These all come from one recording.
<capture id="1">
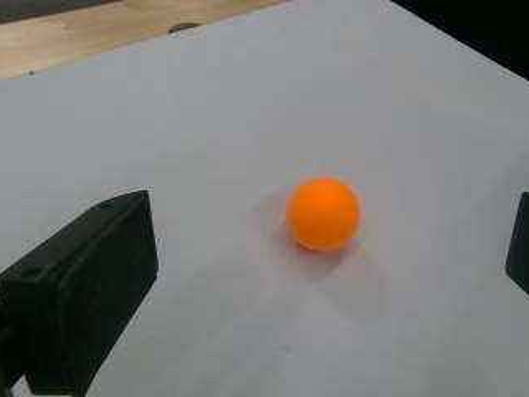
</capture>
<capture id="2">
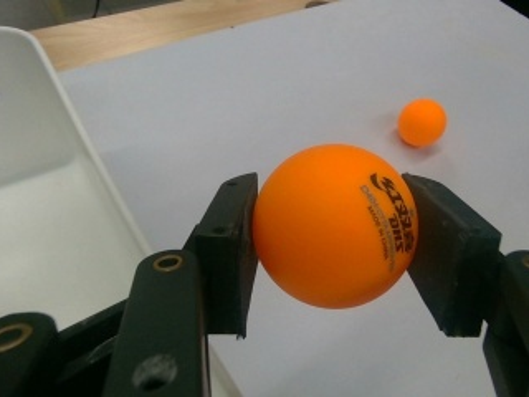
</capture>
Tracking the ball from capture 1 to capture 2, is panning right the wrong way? No.
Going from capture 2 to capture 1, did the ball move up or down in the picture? Down.
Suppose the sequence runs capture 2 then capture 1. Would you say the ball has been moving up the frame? No.
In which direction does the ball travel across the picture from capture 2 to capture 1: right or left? Left.
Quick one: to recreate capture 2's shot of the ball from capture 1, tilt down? Yes.
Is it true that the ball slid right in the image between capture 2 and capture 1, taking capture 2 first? No.
